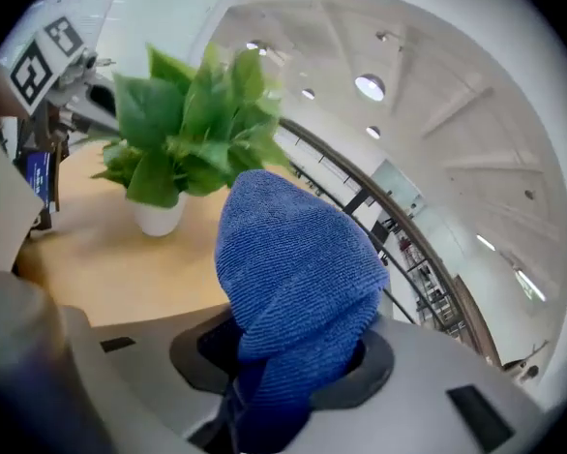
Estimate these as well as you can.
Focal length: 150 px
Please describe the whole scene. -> A blue cloth stands bunched up in front of the camera, between dark gripper parts. Behind it, a green leafy plant sits on a light wooden surface. The background is a bright indoor space with a white ceiling, round lights and a dark railing.
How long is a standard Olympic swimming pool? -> A standard Olympic swimming pool is 50 metres long.
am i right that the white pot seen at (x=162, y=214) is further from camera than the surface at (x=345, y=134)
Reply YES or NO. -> NO
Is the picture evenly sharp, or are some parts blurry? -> Some parts are blurry, especially the lower left
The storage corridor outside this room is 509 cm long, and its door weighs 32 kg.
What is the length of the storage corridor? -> 509 cm
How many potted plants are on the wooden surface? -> There is one potted plant.
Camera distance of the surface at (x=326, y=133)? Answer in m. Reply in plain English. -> The camera sees the surface at (x=326, y=133) at a depth of 4.62 m.
